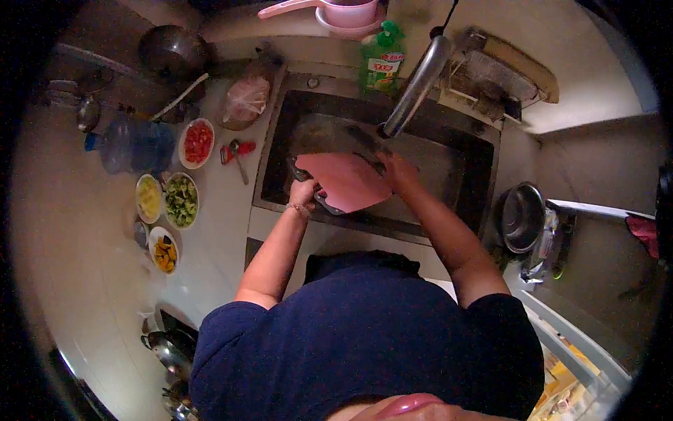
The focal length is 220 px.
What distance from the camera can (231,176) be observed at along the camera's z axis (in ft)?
2.01

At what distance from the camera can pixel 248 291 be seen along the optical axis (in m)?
0.35

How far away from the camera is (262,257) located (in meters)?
0.39

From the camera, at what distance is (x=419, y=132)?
0.63m

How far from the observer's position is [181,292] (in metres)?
0.65

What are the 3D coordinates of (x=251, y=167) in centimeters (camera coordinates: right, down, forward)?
(-27.6, -14.4, 60.7)

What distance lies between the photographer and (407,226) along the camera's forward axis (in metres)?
0.63

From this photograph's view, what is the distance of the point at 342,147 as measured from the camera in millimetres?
749

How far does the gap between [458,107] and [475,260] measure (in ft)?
1.30

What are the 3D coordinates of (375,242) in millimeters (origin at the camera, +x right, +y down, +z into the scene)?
(88, 77, 591)

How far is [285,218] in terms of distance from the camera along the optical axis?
422 mm

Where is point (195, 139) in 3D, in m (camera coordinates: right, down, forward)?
(-0.487, -0.250, 0.565)

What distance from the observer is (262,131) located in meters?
0.59
